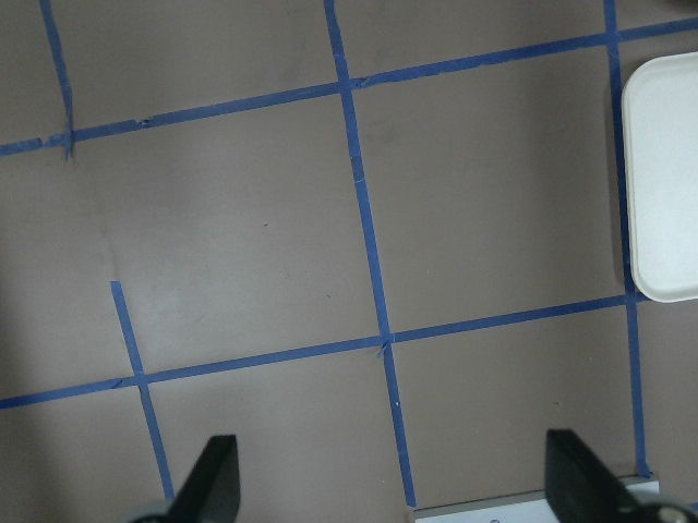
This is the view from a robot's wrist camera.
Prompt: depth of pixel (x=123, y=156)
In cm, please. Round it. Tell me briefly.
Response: Somewhere near 46 centimetres.

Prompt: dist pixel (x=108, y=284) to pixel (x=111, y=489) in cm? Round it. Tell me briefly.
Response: That's roughly 22 centimetres.

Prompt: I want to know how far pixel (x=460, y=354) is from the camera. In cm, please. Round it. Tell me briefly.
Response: I'd say 50 centimetres.

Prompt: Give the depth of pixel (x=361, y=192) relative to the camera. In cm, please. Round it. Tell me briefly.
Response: Looks like 47 centimetres.

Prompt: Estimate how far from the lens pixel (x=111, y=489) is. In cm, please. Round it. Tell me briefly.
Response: Roughly 53 centimetres from the viewpoint.

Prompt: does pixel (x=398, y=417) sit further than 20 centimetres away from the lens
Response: Yes.

